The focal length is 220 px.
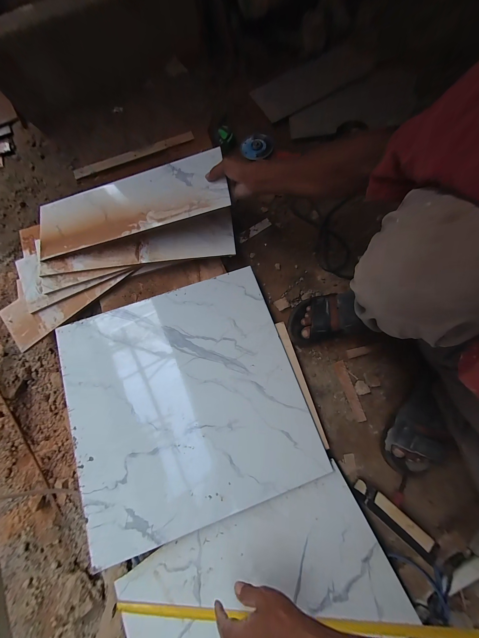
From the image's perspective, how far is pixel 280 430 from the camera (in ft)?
1.523

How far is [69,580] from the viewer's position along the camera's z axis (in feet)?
1.679

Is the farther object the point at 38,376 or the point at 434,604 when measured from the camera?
the point at 38,376

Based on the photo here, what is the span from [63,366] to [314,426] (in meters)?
0.583

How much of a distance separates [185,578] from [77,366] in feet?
1.586

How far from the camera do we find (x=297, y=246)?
0.620 metres

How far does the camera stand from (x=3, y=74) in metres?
0.578

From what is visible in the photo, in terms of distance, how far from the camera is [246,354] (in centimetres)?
50.5

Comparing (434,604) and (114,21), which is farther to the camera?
(114,21)

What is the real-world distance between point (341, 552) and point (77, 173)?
118.8 centimetres

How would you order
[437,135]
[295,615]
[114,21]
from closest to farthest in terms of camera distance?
1. [437,135]
2. [295,615]
3. [114,21]

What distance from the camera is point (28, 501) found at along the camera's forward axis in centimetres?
58.2

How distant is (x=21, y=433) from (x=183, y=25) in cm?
144.1

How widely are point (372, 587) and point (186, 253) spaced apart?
77.6cm

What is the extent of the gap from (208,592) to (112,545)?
0.673ft

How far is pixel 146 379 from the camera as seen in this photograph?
0.492 metres

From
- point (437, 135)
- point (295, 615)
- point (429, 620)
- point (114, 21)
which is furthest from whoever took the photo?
point (114, 21)

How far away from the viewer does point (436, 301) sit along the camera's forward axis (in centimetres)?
16.1

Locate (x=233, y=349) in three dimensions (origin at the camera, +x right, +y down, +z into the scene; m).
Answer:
(-0.015, 0.071, 0.507)

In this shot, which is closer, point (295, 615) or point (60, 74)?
point (295, 615)

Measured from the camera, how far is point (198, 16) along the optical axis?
0.731 metres

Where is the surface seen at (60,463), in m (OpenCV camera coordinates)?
(-0.491, 0.398, 0.593)

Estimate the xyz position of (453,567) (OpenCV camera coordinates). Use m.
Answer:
(0.434, 0.504, 0.438)
